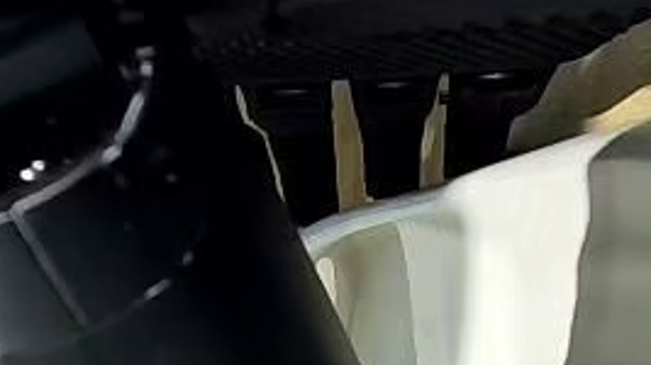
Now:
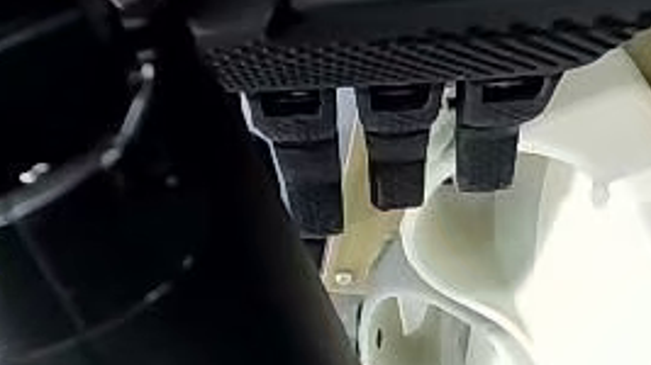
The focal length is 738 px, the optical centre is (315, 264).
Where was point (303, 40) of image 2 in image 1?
on the gripper
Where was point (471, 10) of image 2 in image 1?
on the gripper
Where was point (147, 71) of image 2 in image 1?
on the gripper
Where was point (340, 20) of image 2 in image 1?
on the gripper
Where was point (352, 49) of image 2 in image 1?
on the gripper
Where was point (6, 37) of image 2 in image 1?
on the gripper
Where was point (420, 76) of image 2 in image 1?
on the gripper
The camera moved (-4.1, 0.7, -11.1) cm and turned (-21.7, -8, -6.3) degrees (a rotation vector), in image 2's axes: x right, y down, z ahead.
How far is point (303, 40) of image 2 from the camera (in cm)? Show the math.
Same point in image 1: it moves with the camera, so can't triangulate
Depth ≈ 6.6 cm
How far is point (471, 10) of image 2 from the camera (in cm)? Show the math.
Same point in image 1: it moves with the camera, so can't triangulate
Depth ≈ 6.1 cm
